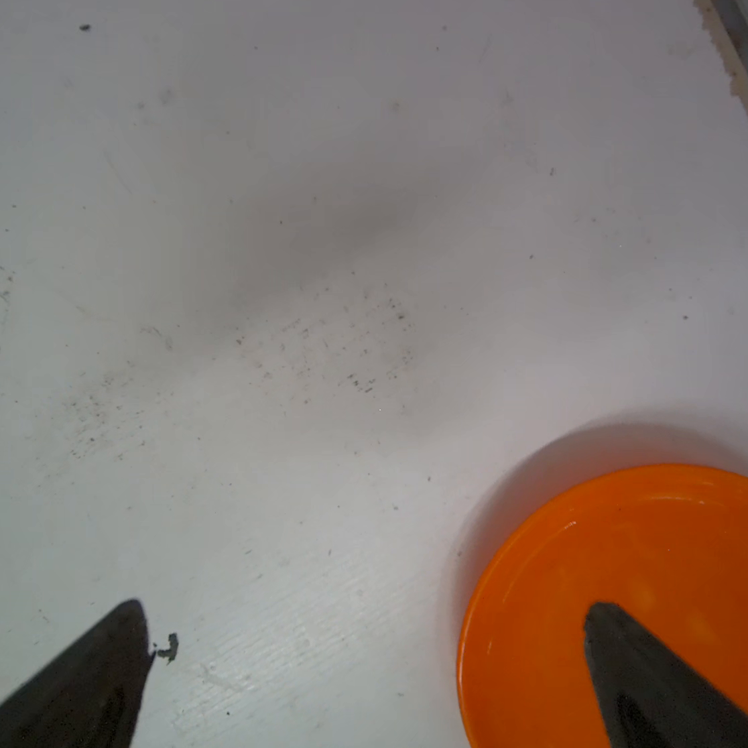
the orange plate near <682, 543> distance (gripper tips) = 5.8 inches
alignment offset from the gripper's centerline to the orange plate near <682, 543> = 4.9 inches right, 1.8 inches down
